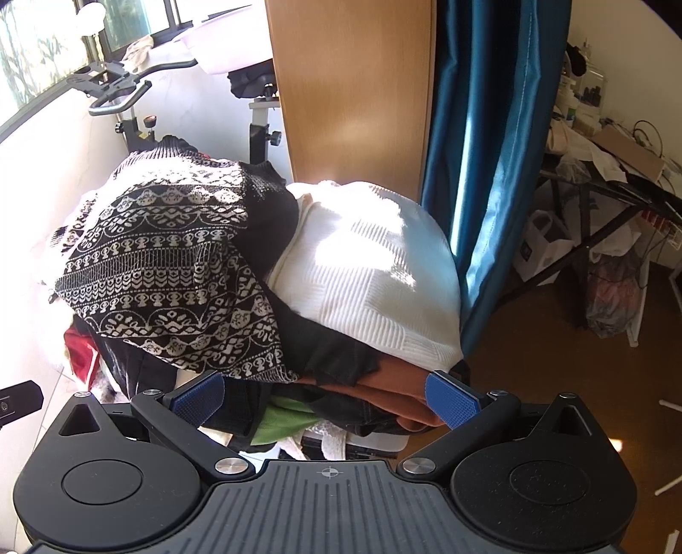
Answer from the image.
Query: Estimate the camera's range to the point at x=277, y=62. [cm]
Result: 51.2 centimetres
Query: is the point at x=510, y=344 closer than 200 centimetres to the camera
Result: yes
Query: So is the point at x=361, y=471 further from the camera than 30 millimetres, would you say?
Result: yes
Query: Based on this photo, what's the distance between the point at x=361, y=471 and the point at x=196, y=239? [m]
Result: 0.411 metres
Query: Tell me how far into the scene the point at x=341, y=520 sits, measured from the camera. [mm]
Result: 43 millimetres
